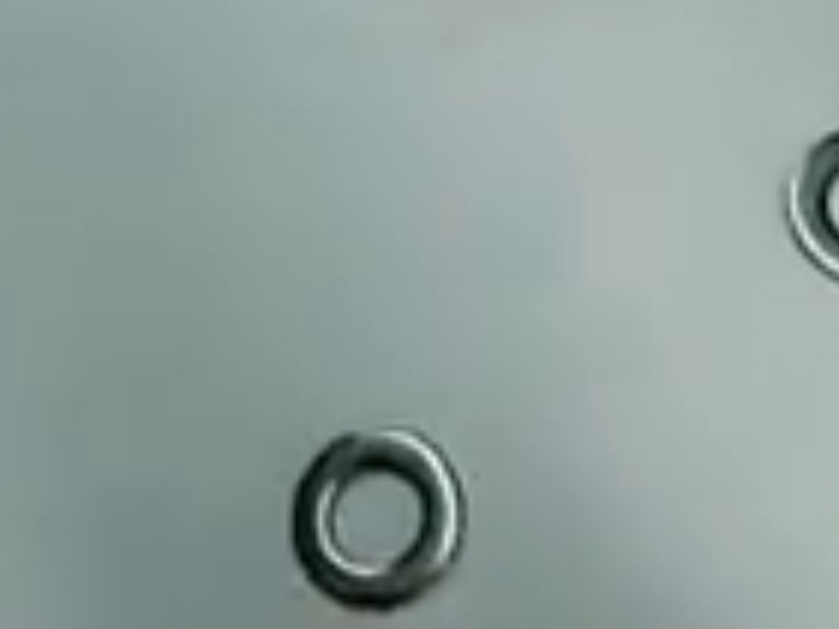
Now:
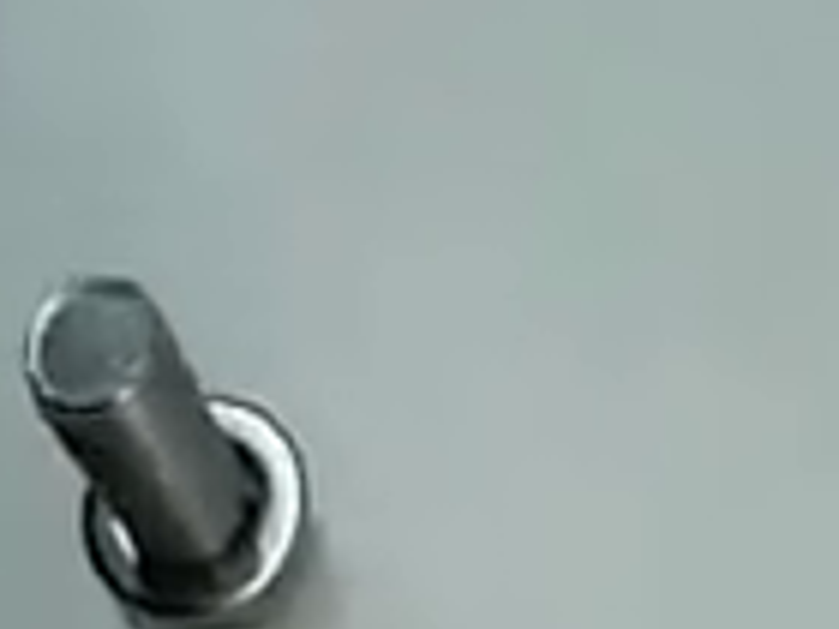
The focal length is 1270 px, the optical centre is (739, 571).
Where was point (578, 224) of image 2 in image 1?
out of view
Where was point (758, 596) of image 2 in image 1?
out of view
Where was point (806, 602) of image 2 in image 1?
out of view
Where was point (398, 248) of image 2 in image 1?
out of view
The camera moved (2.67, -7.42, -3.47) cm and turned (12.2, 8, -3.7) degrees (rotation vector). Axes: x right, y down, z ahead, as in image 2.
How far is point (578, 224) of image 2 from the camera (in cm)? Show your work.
In image 1: out of view, so can't triangulate
Depth by eye ≈ 22.5 cm
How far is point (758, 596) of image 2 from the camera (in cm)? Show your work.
In image 1: out of view, so can't triangulate
Depth by eye ≈ 20.5 cm
